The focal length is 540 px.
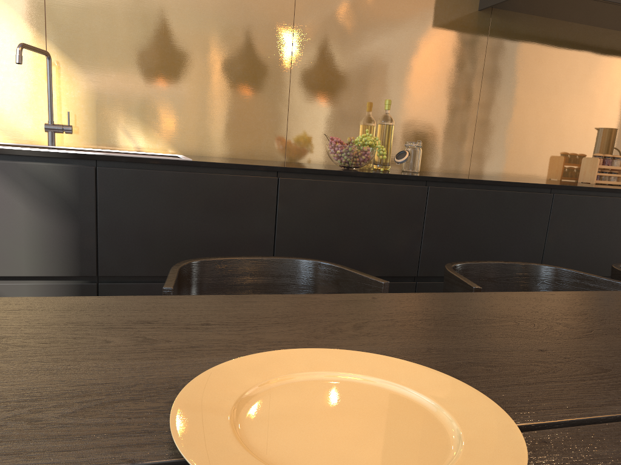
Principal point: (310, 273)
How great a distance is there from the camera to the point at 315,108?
2.67 metres

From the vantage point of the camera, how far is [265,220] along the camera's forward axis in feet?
6.59

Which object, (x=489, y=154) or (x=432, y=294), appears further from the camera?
(x=489, y=154)

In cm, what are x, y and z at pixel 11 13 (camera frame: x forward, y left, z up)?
(220, 123, 107)

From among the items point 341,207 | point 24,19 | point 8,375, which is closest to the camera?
point 8,375

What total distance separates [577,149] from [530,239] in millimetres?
1172

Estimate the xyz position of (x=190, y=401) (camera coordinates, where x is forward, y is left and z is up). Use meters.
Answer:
(0.56, 0.13, -0.13)

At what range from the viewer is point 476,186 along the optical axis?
7.45 ft

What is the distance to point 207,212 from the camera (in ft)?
6.35

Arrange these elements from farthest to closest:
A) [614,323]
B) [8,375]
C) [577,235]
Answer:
[577,235] → [614,323] → [8,375]

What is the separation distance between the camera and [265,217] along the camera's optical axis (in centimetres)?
201

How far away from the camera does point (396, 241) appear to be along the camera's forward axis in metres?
2.19

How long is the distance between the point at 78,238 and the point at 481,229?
160 centimetres

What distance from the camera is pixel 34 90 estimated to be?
2291mm

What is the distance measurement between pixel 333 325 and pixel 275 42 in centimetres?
204

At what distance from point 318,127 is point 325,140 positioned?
0.08 m

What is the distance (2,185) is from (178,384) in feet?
4.71

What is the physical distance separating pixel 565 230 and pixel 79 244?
2.04 metres

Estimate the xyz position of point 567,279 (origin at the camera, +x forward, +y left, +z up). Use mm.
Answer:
(1588, -762, -20)

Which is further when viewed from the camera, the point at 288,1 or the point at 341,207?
the point at 288,1

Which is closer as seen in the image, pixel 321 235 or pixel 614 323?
pixel 614 323

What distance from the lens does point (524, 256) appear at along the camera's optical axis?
241 centimetres

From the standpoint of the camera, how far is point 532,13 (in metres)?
2.87
